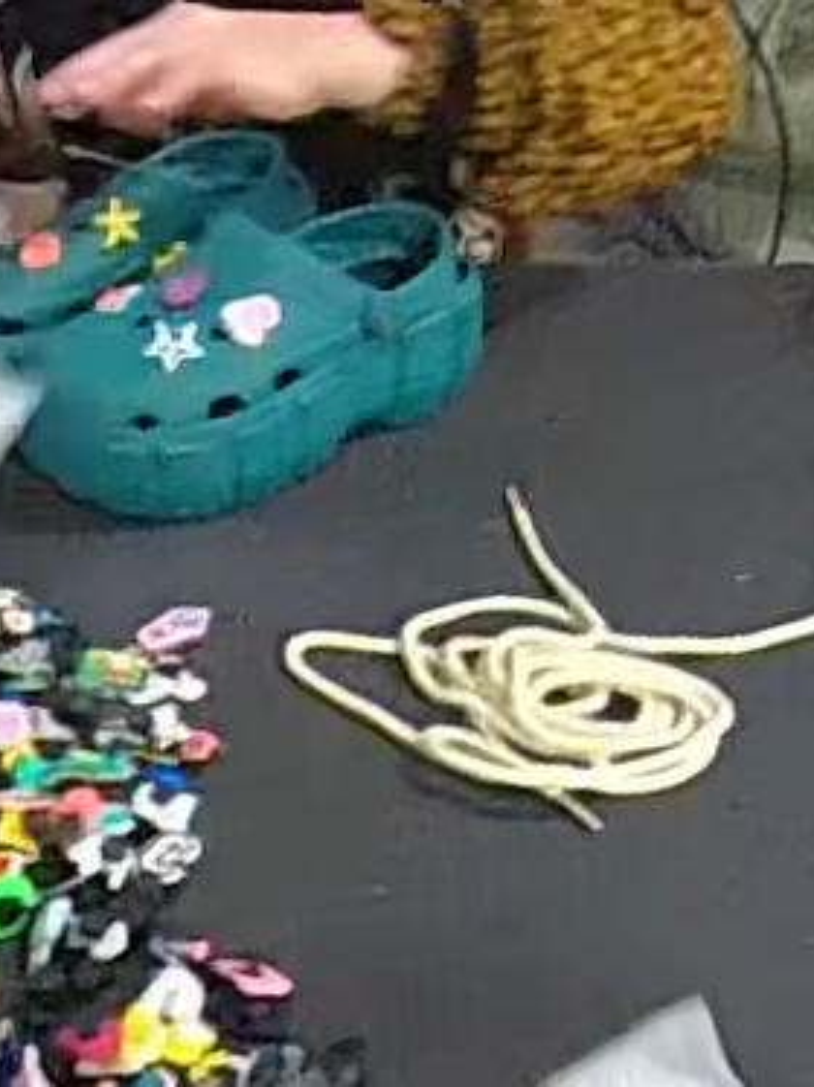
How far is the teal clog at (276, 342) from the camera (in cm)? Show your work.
Opposite edges: (23, 462), (457, 245)
Real span ≈ 24.5 cm
Span in the image = √((457 − 23)² + (462 − 245)²) = 485 px
Focal length ≈ 1640 px
Depth = focal length × real span / span in the image = 1640 × 24.5 / 485 = 82.8 cm
